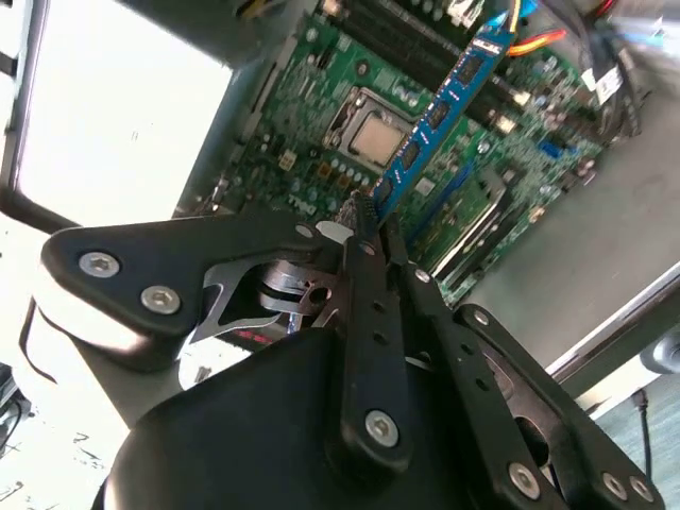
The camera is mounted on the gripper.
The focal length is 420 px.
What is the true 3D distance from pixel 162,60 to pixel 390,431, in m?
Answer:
0.180 meters.
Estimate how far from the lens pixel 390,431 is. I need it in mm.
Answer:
67 millimeters.
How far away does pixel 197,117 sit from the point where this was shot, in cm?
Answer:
19.3 centimeters.
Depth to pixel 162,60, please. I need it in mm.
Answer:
180 millimeters.
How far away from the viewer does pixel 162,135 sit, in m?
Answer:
0.198 meters.
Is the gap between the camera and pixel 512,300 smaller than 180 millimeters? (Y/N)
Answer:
N.
